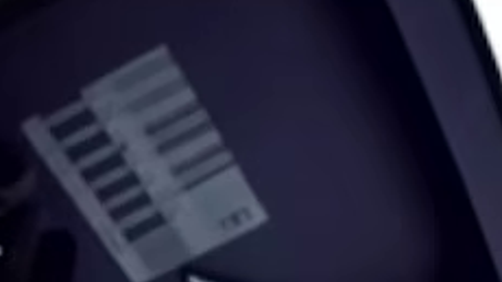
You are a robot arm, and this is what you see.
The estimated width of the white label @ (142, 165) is 3.5 cm.
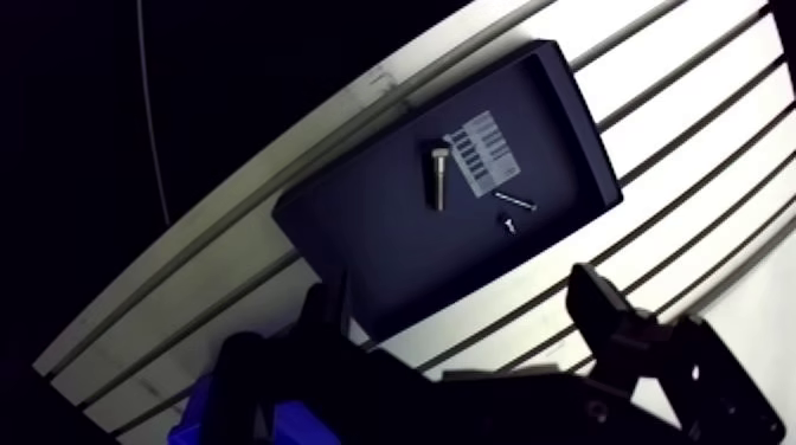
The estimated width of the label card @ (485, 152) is 3.7 cm.
